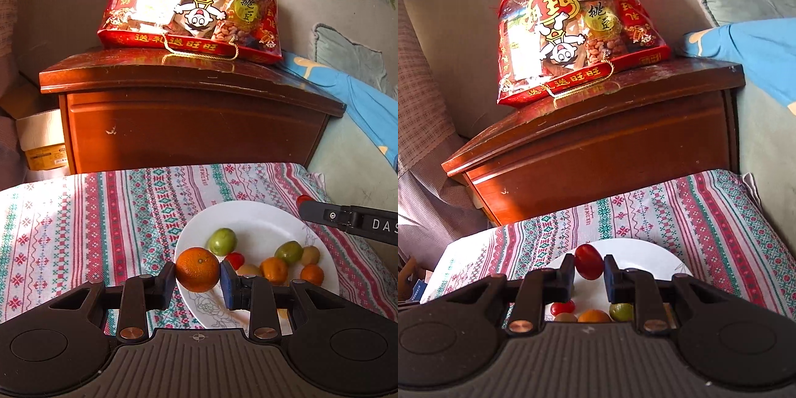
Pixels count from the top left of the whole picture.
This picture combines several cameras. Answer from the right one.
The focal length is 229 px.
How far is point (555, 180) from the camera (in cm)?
35.4
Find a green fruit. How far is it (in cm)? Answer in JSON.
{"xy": [620, 310], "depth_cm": 18.9}
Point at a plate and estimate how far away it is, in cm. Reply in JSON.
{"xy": [646, 254], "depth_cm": 24.6}
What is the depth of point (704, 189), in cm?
29.8
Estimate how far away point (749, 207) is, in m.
0.236
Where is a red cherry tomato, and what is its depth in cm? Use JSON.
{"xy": [589, 261], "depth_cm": 13.4}
